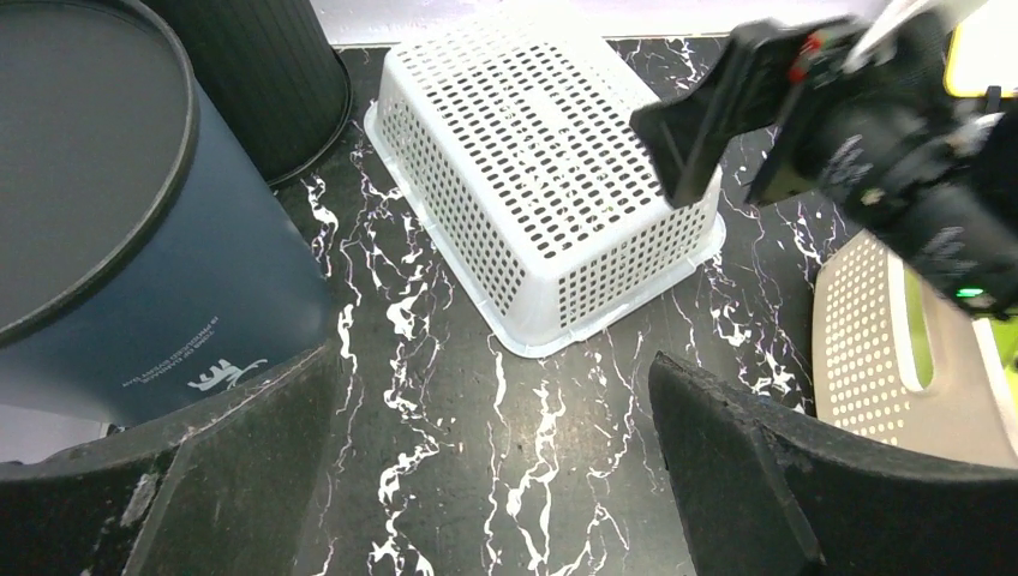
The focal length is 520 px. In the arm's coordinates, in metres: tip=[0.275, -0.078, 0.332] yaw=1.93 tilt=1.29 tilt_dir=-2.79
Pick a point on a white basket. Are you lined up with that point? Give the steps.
White basket: at (514, 155)
Spot straight below the gripper: (487, 465)
Offset right in the picture ~ 0.017 m
Offset up in the picture ~ 0.242 m
Picture right, in the arm's axes = (cos(yaw), sin(yaw)) = (cos(1.93), sin(1.93)) = (-0.352, 0.936)
Picture up, in the arm's axes = (-sin(yaw), cos(yaw)) = (-0.936, -0.352)
Move = offset right * picture right + offset up * picture up = 0.017 * (-0.352, 0.936) + 0.242 * (-0.936, -0.352) = (-0.232, -0.069) m
Goal = tip + move = (0.275, -0.078) + (-0.232, -0.069) = (0.043, -0.147) m
Length of the move = sqrt((-0.232)**2 + (-0.069)**2) = 0.242 m
Lined up (within 0.02 m)? 0.242 >= 0.02, so no
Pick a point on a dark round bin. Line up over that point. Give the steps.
Dark round bin: at (163, 293)
Spot straight below the gripper: (487, 465)
Offset right in the picture ~ -0.176 m
Offset up in the picture ~ 0.066 m
Picture right, in the arm's axes = (cos(yaw), sin(yaw)) = (cos(1.93), sin(1.93)) = (-0.352, 0.936)
Picture up, in the arm's axes = (-sin(yaw), cos(yaw)) = (-0.936, -0.352)
Move = offset right * picture right + offset up * picture up = -0.176 * (-0.352, 0.936) + 0.066 * (-0.936, -0.352) = (0.000, -0.188) m
Goal = tip + move = (0.275, -0.078) + (0.000, -0.188) = (0.275, -0.266) m
Length of the move = sqrt(0.000**2 + (-0.188)**2) = 0.188 m
Lined up before moving (within 0.02 m)? 0.188 >= 0.02, so no
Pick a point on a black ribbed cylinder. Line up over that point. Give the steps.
Black ribbed cylinder: at (270, 72)
Spot straight below the gripper: (487, 465)
Offset right in the picture ~ -0.196 m
Offset up in the picture ~ 0.312 m
Picture right, in the arm's axes = (cos(yaw), sin(yaw)) = (cos(1.93), sin(1.93)) = (-0.352, 0.936)
Picture up, in the arm's axes = (-sin(yaw), cos(yaw)) = (-0.936, -0.352)
Move = offset right * picture right + offset up * picture up = -0.196 * (-0.352, 0.936) + 0.312 * (-0.936, -0.352) = (-0.223, -0.293) m
Goal = tip + move = (0.275, -0.078) + (-0.223, -0.293) = (0.052, -0.371) m
Length of the move = sqrt((-0.223)**2 + (-0.293)**2) = 0.368 m
Lined up before moving (within 0.02 m)? 0.368 >= 0.02, so no
